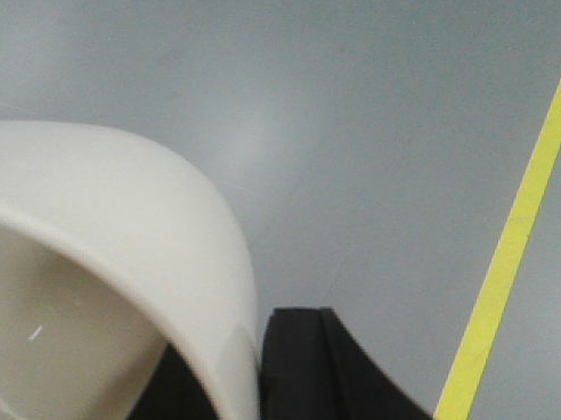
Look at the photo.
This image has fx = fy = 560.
Is the grey floor at (347, 80) in excess of 0.73m from the lens?
Yes.
How far back from the lens is pixel (543, 129) (meters)?
1.4m.
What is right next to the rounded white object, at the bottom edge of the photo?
A dark gripper-like part
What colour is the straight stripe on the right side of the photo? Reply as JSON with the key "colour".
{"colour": "yellow"}
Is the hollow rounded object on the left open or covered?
It is open, and its inside can be seen.
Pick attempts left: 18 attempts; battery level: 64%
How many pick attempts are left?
There are 18 attempts left.
